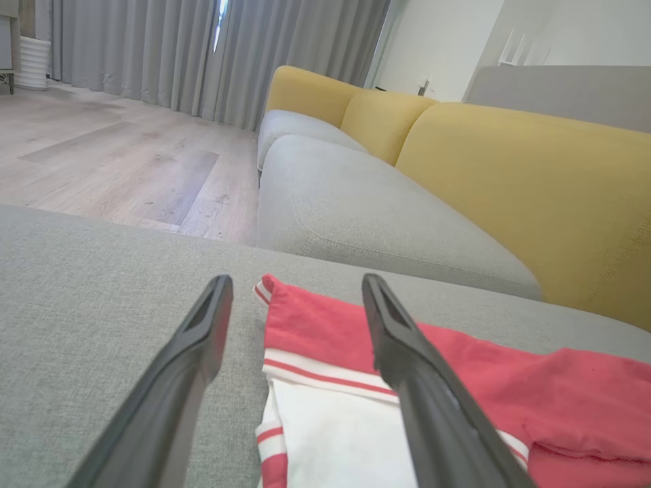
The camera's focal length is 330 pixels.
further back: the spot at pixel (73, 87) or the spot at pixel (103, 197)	The spot at pixel (73, 87)
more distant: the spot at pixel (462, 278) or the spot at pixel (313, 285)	The spot at pixel (462, 278)
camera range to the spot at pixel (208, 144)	7.7 feet
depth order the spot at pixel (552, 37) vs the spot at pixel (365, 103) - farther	The spot at pixel (365, 103)
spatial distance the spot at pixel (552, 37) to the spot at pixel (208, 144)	6.7 feet
